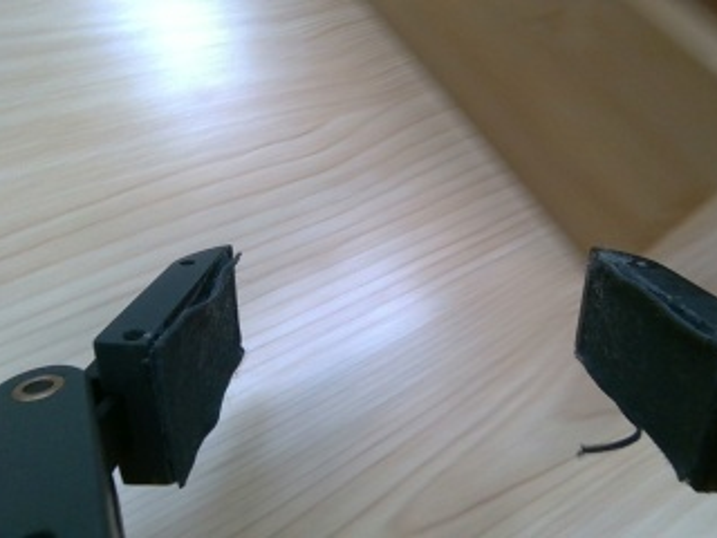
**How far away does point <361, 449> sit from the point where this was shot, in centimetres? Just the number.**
12.8

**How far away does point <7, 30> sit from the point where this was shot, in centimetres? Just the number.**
18.6

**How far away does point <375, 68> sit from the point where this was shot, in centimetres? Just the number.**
20.9

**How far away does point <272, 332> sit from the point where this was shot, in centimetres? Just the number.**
14.1

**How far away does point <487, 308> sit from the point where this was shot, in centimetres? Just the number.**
15.5

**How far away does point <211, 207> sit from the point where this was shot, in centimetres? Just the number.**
15.9

